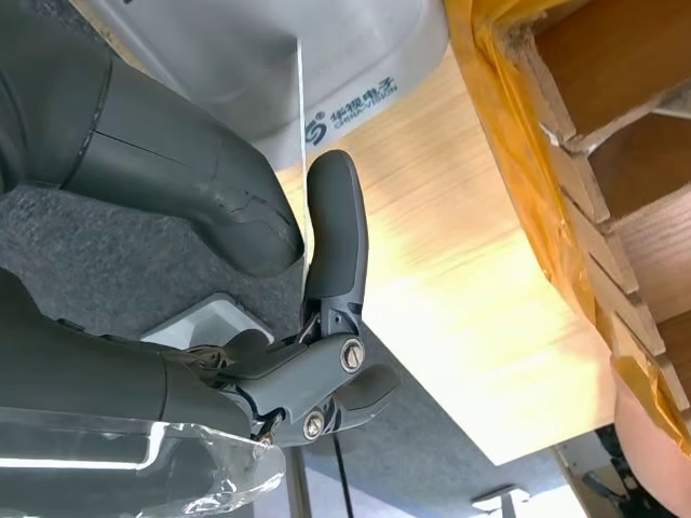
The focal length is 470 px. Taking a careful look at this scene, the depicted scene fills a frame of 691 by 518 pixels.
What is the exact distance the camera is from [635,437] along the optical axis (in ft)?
1.57

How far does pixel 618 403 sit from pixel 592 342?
13.5 cm

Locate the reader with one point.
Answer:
(278, 55)

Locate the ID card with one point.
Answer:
(303, 162)

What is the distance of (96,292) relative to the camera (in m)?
1.26

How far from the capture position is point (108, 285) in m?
1.25

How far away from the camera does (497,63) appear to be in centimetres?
13.2

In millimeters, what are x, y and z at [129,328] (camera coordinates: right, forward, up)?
(-674, 1388, -217)

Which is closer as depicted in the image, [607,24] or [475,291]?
[607,24]

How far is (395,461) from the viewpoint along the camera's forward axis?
8.352 feet

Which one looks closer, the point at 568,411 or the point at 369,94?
the point at 369,94

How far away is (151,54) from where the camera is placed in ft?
0.44

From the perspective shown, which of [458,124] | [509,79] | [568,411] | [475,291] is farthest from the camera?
[568,411]

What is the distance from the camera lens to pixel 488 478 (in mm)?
3043

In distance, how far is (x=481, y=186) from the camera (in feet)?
0.79

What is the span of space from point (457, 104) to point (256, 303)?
127.9 centimetres

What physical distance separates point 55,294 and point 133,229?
338 millimetres

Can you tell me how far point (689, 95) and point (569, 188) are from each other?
0.113 ft

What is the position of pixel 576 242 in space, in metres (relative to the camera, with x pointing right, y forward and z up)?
(0.079, 0.168, 0.006)
